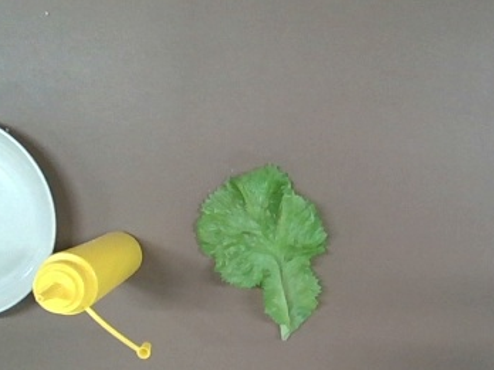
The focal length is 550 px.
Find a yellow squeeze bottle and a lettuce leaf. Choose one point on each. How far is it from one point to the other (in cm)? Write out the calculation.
Yellow squeeze bottle: at (84, 272), depth ≈ 40.4 cm
Lettuce leaf: at (261, 233), depth ≈ 52.7 cm
Offset across the image ≈ 12.9 cm
Depth offset = 52.7 − 40.4 = 12.3 cm
Straight-line distance = √(offset across the image² + depth offset²) = √(12.9² + 12.3²) = 17.8 cm
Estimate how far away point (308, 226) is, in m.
0.523
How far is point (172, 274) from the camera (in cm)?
55.1
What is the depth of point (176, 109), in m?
0.522
